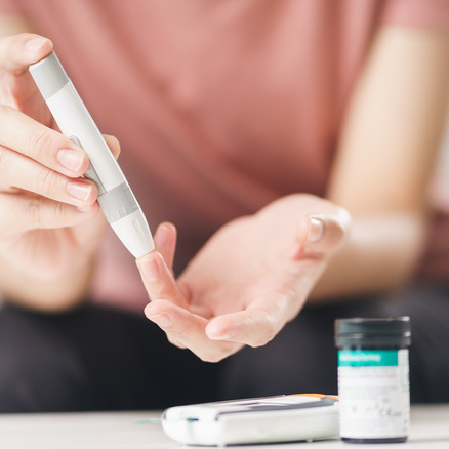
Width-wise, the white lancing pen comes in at 16 mm.
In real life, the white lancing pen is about 99 mm long.
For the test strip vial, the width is 30 mm.
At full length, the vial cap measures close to 32 mm.
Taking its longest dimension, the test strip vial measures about 53 mm.
